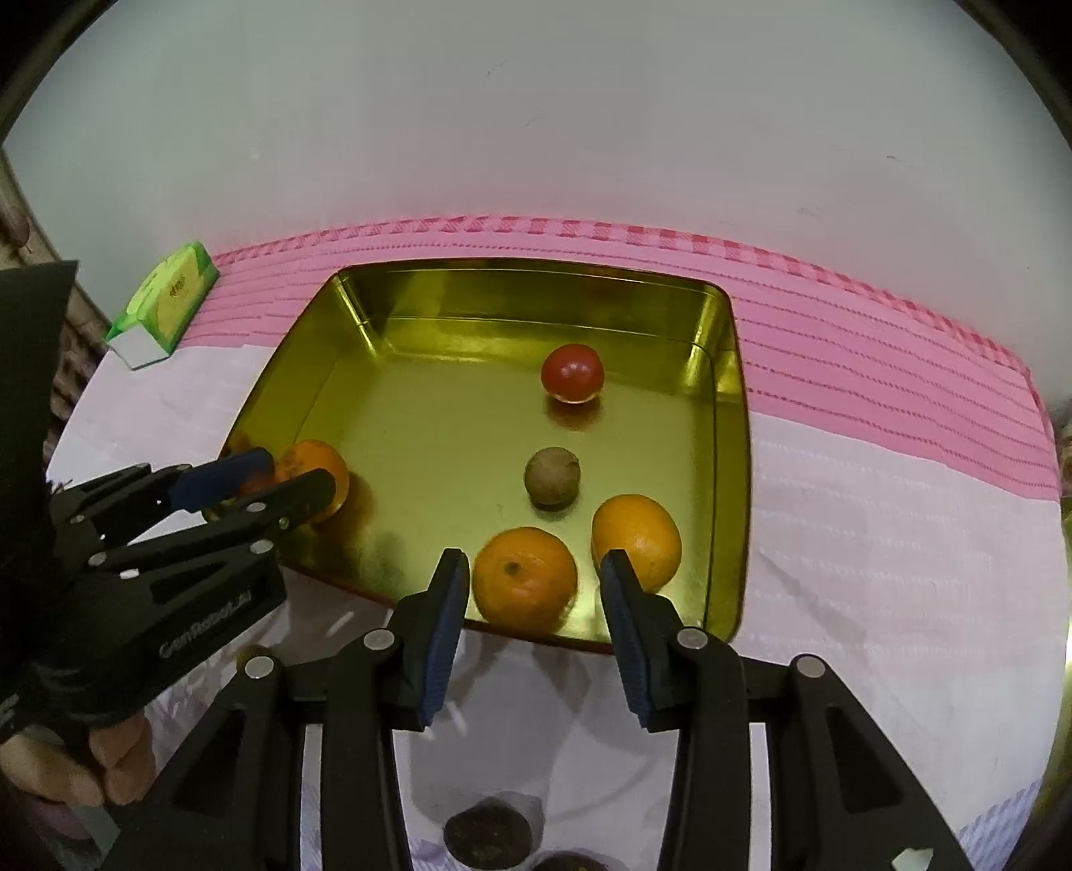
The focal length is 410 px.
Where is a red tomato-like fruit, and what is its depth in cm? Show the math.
Position in the image: (571, 373)
Edge pixels: (541, 373), (604, 373)
Span in the image = 604 - 541 = 63 px
Physical span ≈ 3.1 cm
Depth = focal length × physical span / span in the image = 410 × 3.1 / 63 = 20.2 cm
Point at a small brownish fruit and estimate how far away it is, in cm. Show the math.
Position in the image: (553, 473)
Edge pixels: (552, 447), (552, 509)
Span in the image = 509 - 447 = 62 px
Physical span ≈ 2.7 cm
Depth = focal length × physical span / span in the image = 410 × 2.7 / 62 = 17.9 cm
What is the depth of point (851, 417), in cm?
19.4
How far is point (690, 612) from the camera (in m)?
0.160
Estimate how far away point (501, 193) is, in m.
0.286
